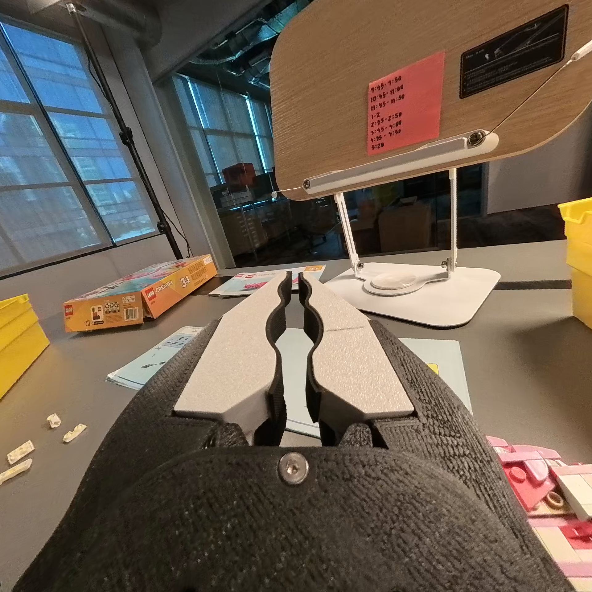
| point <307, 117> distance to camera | 0.34 m |
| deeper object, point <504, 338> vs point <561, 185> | point <561, 185> |
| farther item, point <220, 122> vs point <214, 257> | point <220, 122> |
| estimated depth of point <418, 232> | 2.53 m |
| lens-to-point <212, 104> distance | 4.24 m |
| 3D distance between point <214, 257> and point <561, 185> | 4.32 m |
